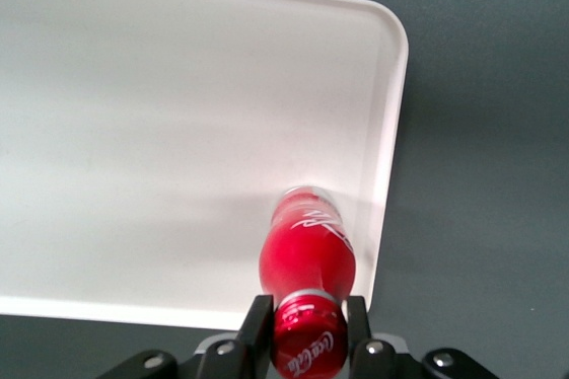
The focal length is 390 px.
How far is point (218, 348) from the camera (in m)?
0.111
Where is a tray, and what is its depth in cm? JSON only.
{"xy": [169, 100], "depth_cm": 28.0}
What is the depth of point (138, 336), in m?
0.311
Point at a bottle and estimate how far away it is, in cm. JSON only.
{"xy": [307, 263], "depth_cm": 16.3}
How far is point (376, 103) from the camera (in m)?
0.294
